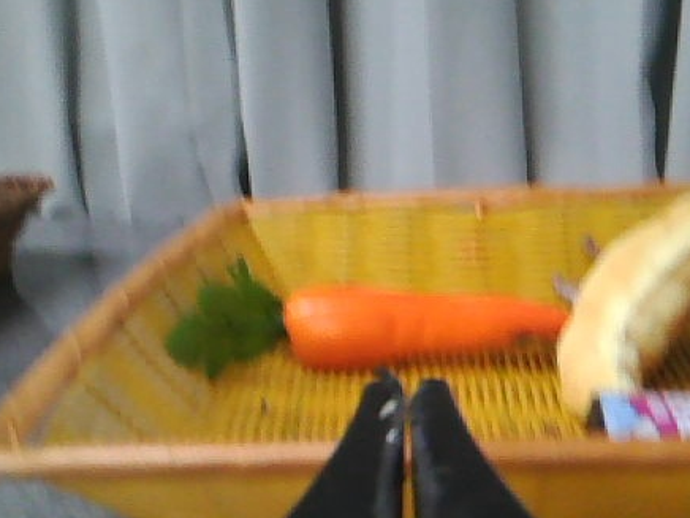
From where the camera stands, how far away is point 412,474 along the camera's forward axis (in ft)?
0.306

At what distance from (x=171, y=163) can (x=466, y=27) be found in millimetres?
273

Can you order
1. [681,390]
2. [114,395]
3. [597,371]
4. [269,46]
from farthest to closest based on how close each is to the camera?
1. [269,46]
2. [681,390]
3. [597,371]
4. [114,395]

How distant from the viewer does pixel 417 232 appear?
1.495 feet

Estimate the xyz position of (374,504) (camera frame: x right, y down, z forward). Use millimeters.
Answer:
(3, 25, 80)

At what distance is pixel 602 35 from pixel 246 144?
0.994ft

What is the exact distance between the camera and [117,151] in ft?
2.238

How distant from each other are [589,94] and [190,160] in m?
0.335

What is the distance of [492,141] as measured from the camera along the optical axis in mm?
626

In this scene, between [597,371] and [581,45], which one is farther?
[581,45]

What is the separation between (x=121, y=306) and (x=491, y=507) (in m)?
0.264

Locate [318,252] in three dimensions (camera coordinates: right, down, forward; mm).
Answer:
(-15, -4, 461)

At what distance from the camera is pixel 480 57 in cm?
60.6

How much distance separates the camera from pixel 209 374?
35.0cm

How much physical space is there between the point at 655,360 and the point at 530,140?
33.9 cm

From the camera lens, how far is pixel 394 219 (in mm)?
457

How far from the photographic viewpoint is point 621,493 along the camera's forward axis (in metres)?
0.195

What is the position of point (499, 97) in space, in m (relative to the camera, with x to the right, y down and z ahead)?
(0.125, -0.130, 0.614)

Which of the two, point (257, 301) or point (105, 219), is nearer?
point (257, 301)

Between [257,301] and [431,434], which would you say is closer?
[431,434]

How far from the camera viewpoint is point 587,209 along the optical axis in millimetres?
446

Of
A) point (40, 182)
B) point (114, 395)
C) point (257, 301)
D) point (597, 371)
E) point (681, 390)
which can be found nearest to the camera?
point (114, 395)

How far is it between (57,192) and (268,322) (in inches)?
16.98
